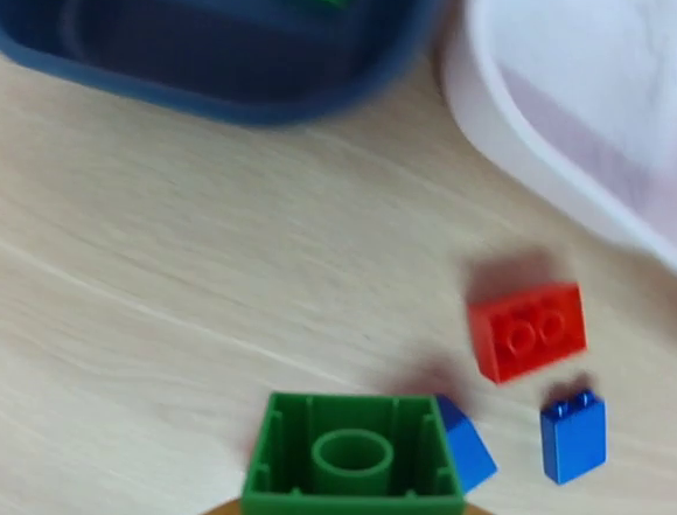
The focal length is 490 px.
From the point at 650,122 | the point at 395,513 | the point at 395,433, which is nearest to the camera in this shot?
the point at 395,513

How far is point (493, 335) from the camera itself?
0.637 ft

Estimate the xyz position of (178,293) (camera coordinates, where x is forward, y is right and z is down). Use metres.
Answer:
(0.192, -0.065, 0.014)

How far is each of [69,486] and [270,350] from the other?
0.12 metres

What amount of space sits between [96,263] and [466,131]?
6.37 inches

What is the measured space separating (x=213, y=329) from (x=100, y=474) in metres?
0.09

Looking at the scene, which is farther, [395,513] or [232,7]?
[232,7]

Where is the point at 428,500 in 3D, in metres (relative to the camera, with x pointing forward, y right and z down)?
(0.061, 0.013, 0.034)

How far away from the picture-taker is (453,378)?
210 millimetres

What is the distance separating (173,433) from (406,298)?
0.383 feet

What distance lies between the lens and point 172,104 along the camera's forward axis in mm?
127

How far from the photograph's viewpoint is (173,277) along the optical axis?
0.19 meters

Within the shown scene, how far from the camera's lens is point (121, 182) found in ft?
0.61

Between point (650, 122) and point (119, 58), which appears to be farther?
point (650, 122)

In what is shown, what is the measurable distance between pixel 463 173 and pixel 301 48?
87 millimetres

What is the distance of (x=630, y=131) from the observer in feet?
0.71

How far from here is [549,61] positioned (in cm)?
20.8

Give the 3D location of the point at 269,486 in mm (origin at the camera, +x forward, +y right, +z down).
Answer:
(73, -11, 37)

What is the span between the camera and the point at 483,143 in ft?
0.60

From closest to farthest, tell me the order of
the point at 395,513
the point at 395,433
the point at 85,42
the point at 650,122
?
1. the point at 395,513
2. the point at 395,433
3. the point at 85,42
4. the point at 650,122

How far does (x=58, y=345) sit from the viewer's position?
185 mm

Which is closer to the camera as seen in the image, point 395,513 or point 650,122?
point 395,513

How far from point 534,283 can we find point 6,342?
24.5 centimetres
